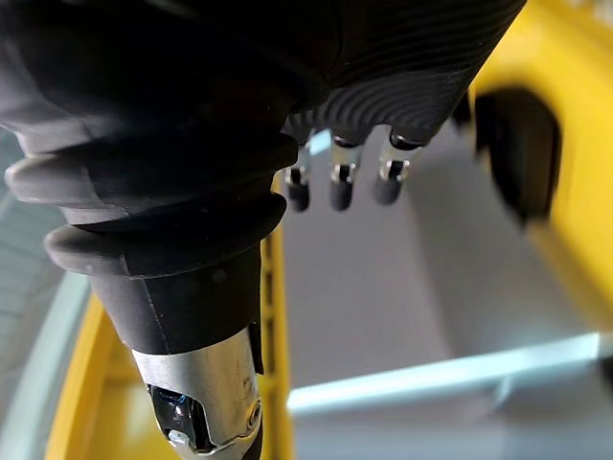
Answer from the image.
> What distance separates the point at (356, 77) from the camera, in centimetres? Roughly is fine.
Roughly 8 cm from the viewpoint.
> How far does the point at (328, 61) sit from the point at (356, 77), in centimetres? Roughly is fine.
The distance is about 2 cm.
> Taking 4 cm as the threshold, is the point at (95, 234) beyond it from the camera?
yes
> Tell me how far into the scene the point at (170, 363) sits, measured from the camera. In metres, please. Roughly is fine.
0.08 m from the camera.
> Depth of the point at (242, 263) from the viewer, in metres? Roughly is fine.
Close to 0.07 m.
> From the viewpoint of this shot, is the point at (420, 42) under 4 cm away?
no
